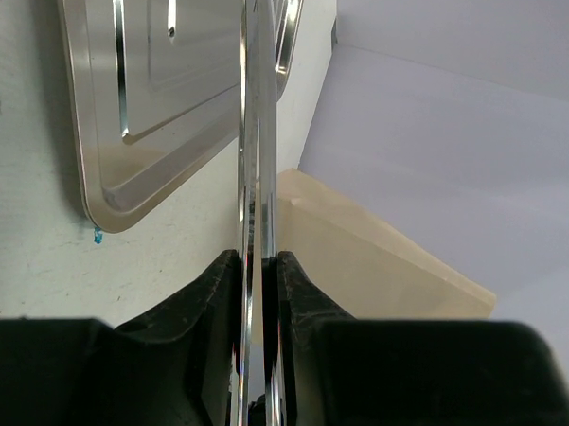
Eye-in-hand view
the point at (205, 30) vs the point at (211, 226), which is further away
A) the point at (211, 226) B) the point at (205, 30)
A)
what is distance between the point at (211, 226) and the point at (348, 228)
A) 16.5 centimeters B) 25.7 centimeters C) 6.8 centimeters D) 10.6 centimeters
A)
Need depth of the point at (348, 228) from the camera.
A) 29.3 centimeters B) 19.2 centimeters C) 44.5 centimeters
C)
The point at (173, 213) or the point at (118, 257): which one is farther away from the camera?
A) the point at (173, 213) B) the point at (118, 257)
A)
The point at (350, 8) vs the point at (476, 172), which is nearer the lens?
A) the point at (476, 172) B) the point at (350, 8)
B)
